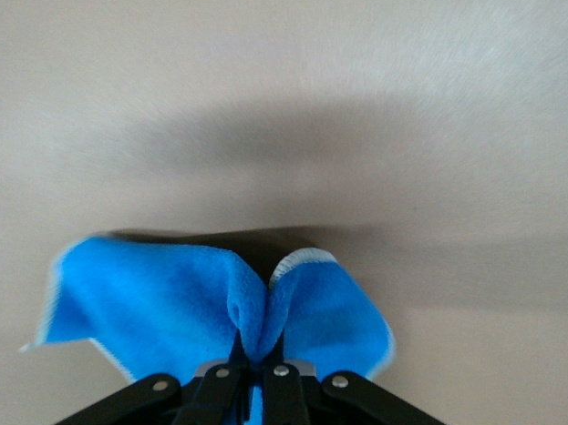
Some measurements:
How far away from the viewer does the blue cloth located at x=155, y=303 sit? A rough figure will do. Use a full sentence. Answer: The blue cloth located at x=155, y=303 sits 191 mm from the camera.
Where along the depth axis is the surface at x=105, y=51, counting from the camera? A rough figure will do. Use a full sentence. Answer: Looking through the camera, the surface at x=105, y=51 is about 183 mm away.
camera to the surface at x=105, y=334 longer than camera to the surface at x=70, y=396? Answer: No
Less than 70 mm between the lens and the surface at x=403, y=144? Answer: No
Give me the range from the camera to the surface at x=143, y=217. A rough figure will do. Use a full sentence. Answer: From the lens, the surface at x=143, y=217 is about 209 mm away.
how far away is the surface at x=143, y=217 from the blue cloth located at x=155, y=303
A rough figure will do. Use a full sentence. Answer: In the real scene, the blue cloth located at x=155, y=303 and the surface at x=143, y=217 are separated by 52 mm, point to point.
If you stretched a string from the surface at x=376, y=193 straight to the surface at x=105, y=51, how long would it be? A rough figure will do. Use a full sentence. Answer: The actual distance between the surface at x=376, y=193 and the surface at x=105, y=51 is close to 158 mm.
